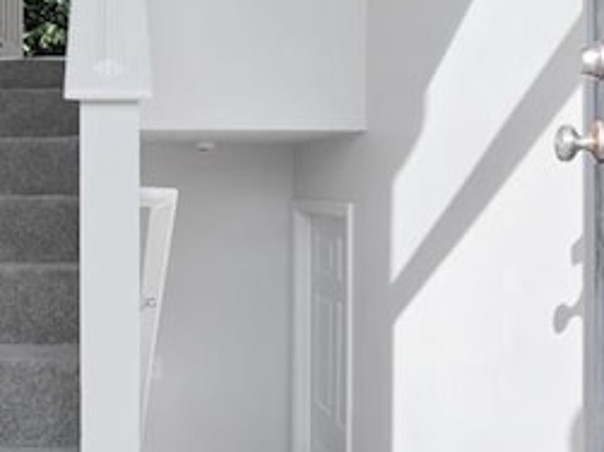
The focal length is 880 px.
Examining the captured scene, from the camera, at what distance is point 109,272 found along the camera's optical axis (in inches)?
67.1

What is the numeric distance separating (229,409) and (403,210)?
88.2 inches

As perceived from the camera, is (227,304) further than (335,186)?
Yes

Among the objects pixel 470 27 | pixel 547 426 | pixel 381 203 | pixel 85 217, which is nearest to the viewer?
pixel 85 217

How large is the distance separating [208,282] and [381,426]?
1.79 m

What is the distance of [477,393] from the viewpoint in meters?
2.43

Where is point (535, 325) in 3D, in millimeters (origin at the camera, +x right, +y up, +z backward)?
(504, -219, -2131)

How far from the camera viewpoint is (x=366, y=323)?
350 centimetres

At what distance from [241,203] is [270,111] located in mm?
1377

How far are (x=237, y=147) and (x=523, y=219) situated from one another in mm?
2762

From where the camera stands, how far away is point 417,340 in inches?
115

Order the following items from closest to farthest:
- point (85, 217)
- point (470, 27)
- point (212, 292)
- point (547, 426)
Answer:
1. point (85, 217)
2. point (547, 426)
3. point (470, 27)
4. point (212, 292)

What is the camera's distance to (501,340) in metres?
2.29

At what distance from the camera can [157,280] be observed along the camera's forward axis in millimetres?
2055

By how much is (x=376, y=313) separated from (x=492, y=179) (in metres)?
1.13

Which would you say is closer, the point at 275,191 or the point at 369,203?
the point at 369,203

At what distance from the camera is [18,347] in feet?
7.08

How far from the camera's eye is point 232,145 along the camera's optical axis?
4.69 m

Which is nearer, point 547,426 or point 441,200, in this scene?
point 547,426

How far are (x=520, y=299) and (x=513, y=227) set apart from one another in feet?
0.57

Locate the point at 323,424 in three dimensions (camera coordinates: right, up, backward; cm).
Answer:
(8, -94, -433)

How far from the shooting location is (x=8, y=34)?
7502 millimetres

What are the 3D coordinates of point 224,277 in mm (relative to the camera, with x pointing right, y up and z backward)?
(-430, -283, -4865)
